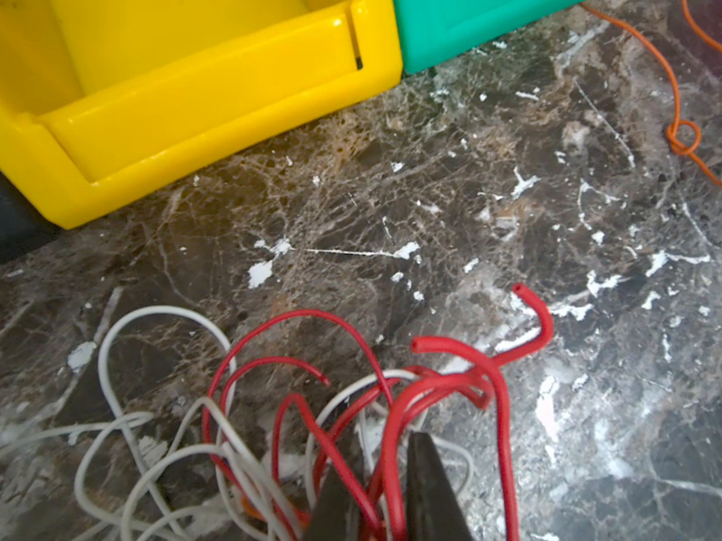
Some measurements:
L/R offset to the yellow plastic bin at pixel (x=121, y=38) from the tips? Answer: Left: 11.0 cm
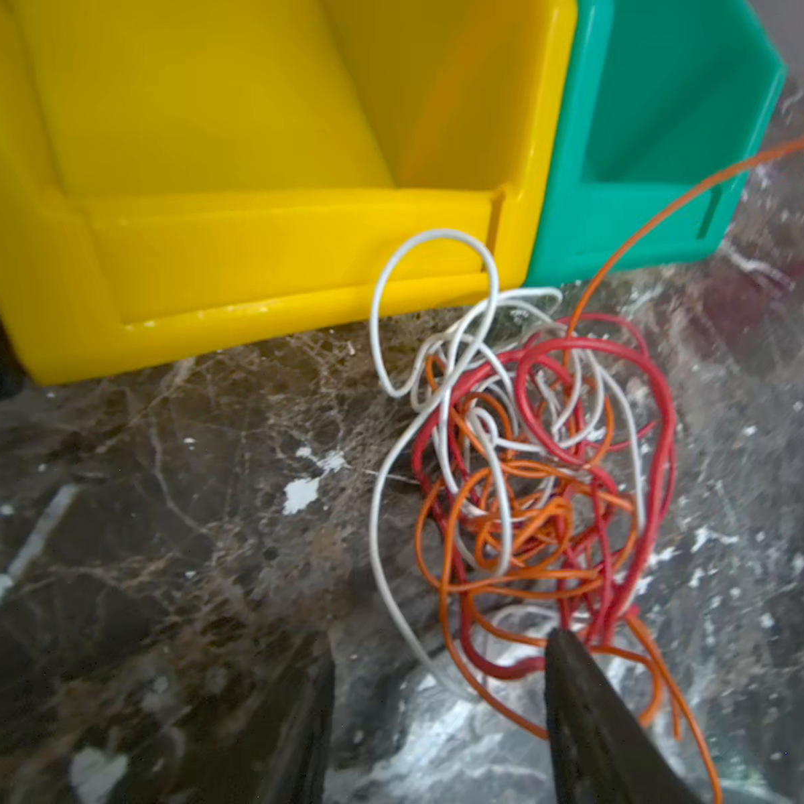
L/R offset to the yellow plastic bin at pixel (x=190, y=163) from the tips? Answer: Left: 7.2 cm
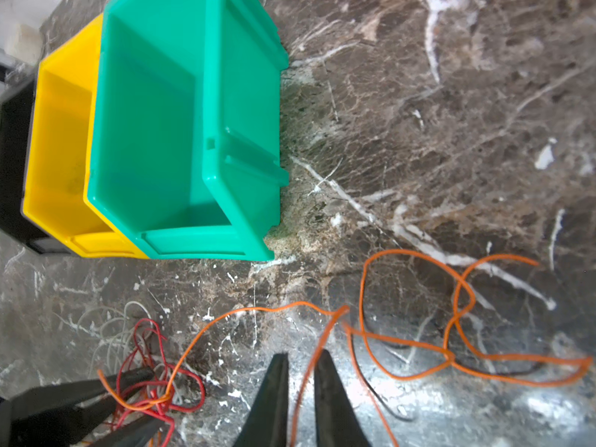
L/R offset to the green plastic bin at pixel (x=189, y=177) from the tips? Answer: Left: 10.8 cm
